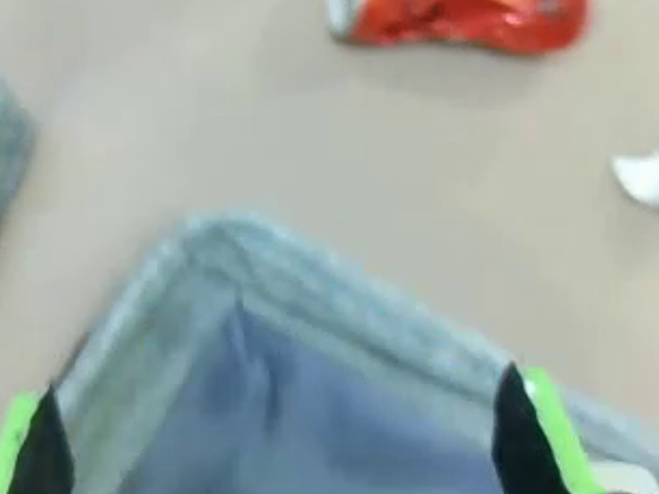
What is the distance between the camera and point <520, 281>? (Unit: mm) 393
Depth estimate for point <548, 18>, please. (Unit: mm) 360
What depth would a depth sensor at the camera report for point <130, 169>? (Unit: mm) 353
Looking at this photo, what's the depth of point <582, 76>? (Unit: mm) 410
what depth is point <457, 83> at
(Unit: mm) 392
